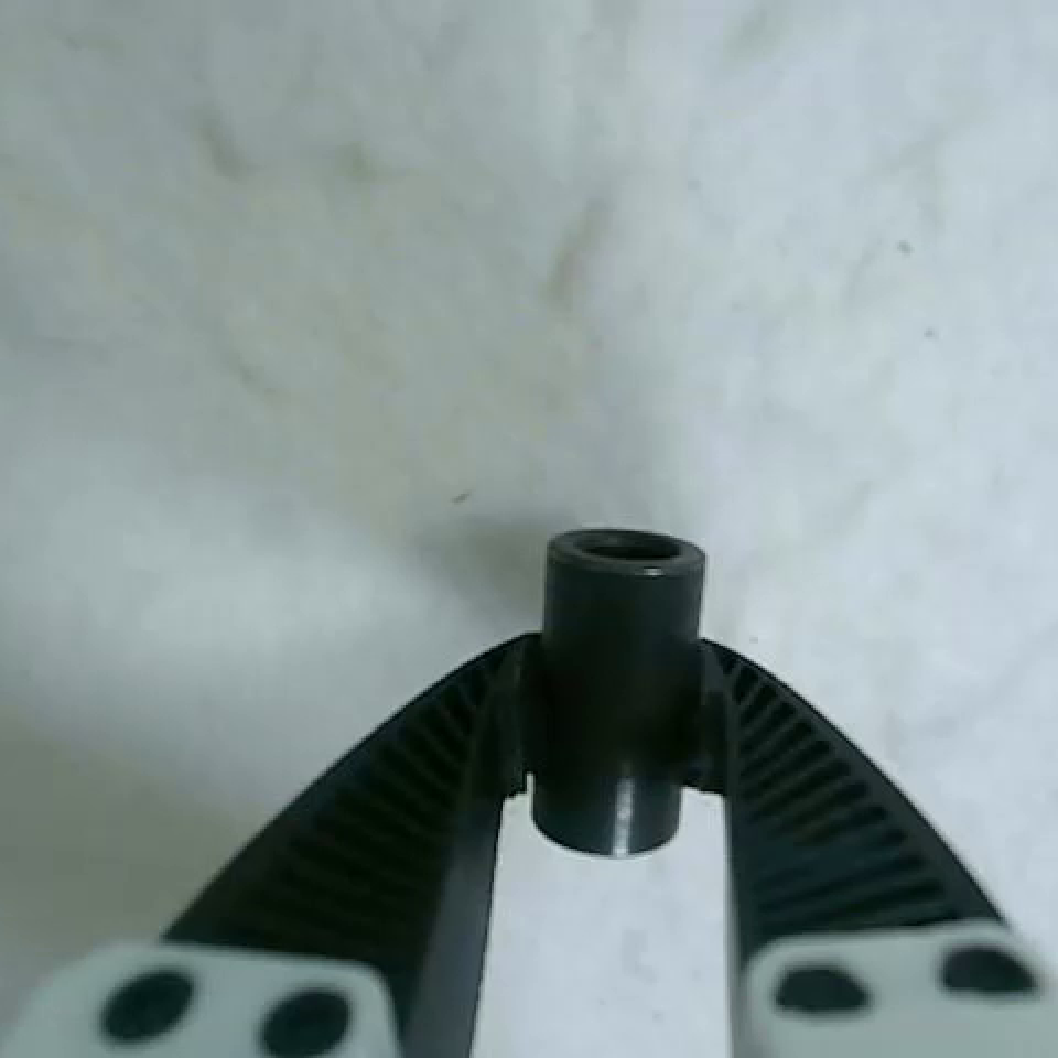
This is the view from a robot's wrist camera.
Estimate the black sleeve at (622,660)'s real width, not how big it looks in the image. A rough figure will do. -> Roughly 0.02 metres.
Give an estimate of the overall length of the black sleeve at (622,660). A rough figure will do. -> Roughly 0.04 metres.
